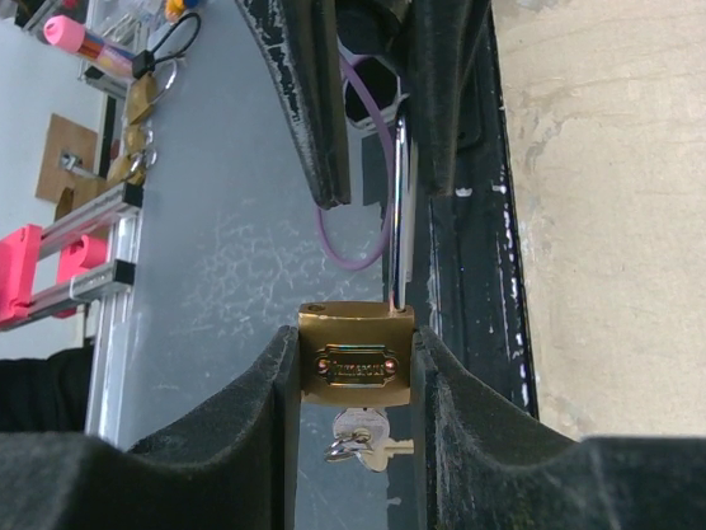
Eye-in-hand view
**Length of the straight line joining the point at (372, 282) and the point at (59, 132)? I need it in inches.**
approximately 106.0 in

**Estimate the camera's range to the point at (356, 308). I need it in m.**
approximately 0.144 m

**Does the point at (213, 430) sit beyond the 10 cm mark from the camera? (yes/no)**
no

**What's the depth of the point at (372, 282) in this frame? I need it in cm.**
approximately 44.9 cm

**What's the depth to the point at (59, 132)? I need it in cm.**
approximately 264.9 cm

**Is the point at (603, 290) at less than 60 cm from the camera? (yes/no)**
yes

